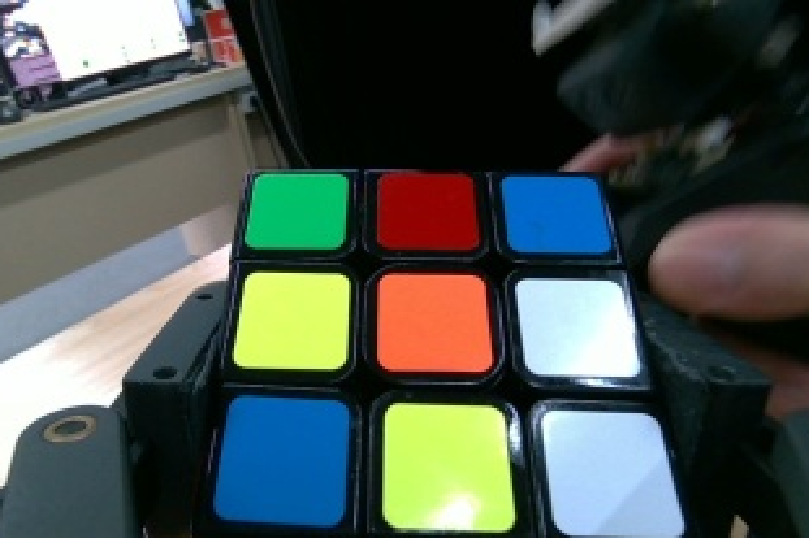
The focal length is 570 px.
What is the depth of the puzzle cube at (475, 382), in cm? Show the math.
Actual span ≈ 6.0 cm
Opposite edges: (217, 378), (654, 386)
Span in the image = √((654 - 217)² + (386 - 378)²) = 437 px
Distance = focal length × actual span / span in the image = 570 × 6.0 / 437 = 7.8 cm
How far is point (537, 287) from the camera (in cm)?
8.4
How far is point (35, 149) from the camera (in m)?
1.450
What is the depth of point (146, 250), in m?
1.981
